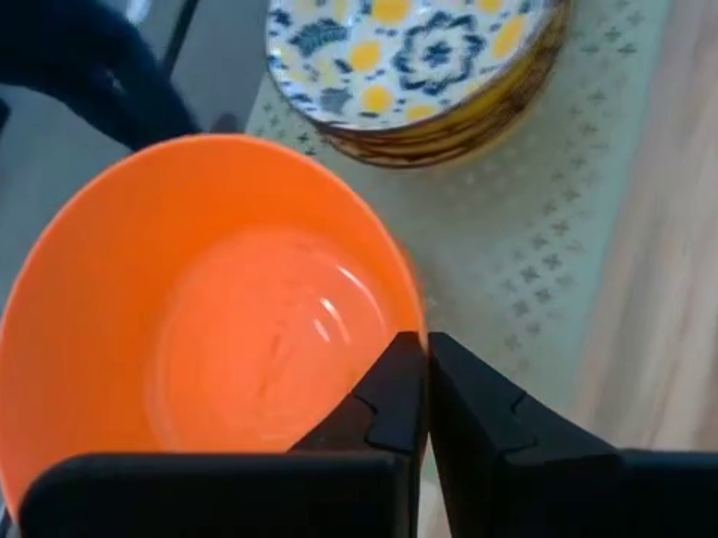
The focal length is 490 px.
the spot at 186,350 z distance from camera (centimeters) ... 15.2
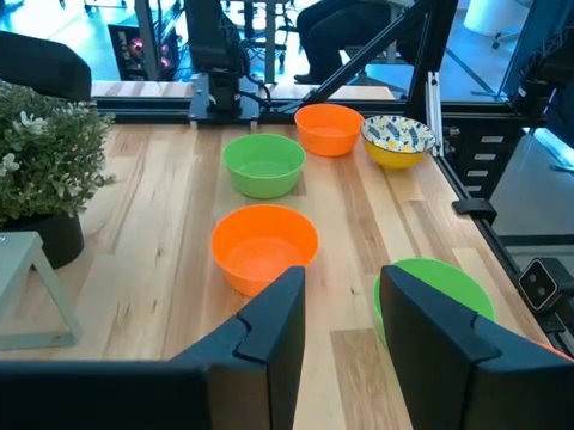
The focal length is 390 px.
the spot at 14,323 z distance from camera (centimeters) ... 39.6
